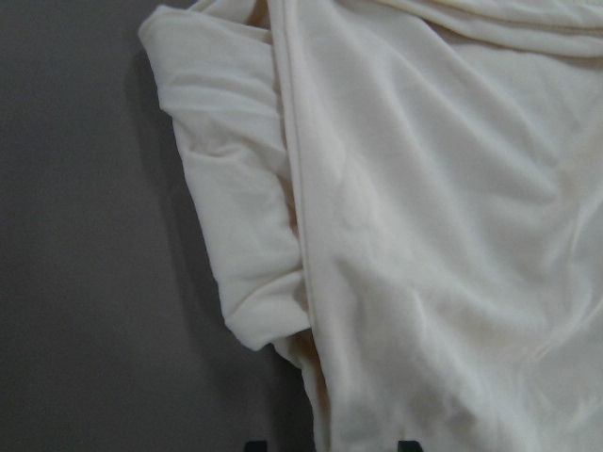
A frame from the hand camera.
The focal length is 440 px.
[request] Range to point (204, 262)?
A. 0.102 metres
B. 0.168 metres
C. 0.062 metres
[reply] B.
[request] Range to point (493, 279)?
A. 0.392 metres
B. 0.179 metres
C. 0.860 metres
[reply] B.
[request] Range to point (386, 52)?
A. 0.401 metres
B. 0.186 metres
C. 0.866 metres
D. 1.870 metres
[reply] B.
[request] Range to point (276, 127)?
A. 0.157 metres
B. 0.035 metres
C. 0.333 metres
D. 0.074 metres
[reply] A.
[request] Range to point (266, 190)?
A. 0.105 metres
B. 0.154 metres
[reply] B.
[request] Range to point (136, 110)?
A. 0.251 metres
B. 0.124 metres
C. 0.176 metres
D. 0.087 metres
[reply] C.
